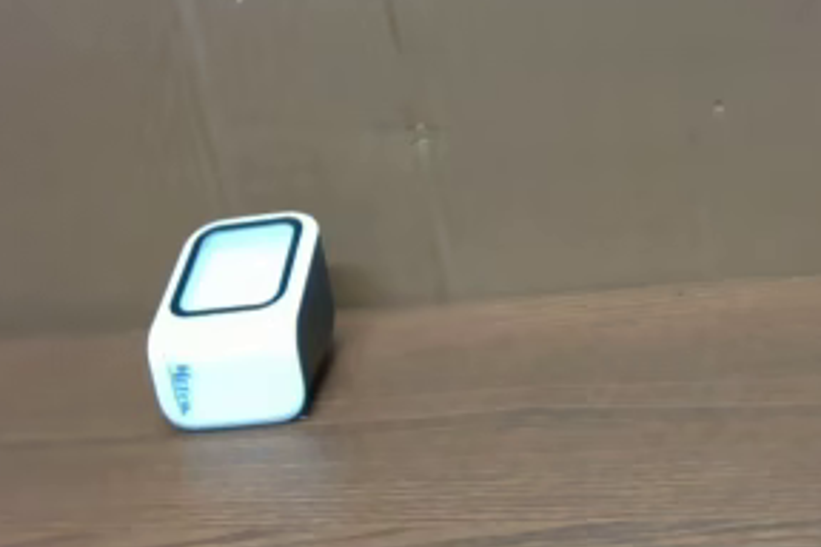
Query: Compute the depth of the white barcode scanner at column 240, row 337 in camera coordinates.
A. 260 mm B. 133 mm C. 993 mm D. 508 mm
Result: D
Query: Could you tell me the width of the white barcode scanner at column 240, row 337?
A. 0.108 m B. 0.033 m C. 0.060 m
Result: A
